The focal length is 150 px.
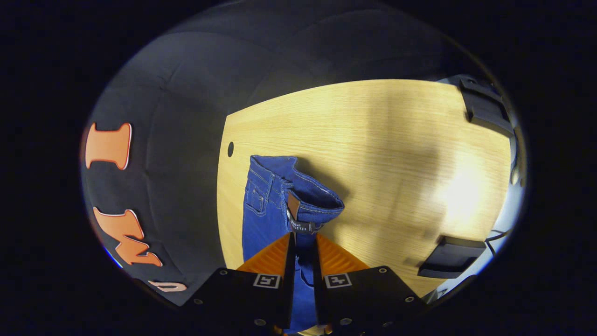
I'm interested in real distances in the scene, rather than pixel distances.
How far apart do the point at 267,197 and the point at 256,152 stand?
0.410ft

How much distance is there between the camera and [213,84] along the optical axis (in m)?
0.410

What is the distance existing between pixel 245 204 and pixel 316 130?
260mm

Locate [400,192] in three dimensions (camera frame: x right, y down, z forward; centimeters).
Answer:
(10.7, 2.4, 13.0)

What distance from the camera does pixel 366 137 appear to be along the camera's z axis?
6.26 inches

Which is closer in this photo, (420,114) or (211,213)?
(420,114)

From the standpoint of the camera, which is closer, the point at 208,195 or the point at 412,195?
the point at 412,195

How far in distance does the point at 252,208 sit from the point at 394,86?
35.5 centimetres

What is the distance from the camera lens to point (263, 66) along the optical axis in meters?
0.427

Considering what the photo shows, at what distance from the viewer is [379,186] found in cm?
14.7

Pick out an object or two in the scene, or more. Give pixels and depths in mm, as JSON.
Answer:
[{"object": "table", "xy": [382, 154], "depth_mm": 146}, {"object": "jeans", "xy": [261, 210], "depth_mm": 281}]

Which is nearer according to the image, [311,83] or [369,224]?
[369,224]

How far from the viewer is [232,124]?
1.493 feet

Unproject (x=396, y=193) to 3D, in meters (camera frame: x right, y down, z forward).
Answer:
(0.103, 0.026, 0.134)

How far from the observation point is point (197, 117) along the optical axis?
41.9cm

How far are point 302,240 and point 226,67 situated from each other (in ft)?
2.126

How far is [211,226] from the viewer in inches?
21.77

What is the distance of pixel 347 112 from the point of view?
0.175 meters
